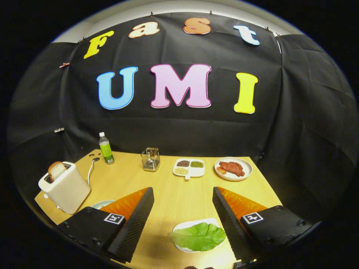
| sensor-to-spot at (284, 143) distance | 24.3 inches |
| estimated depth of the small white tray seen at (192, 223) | 10.6 inches |
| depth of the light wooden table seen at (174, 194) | 16.7 inches |
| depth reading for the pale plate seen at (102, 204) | 11.8 inches |
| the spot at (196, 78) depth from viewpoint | 25.1 inches |
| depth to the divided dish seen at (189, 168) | 22.4 inches |
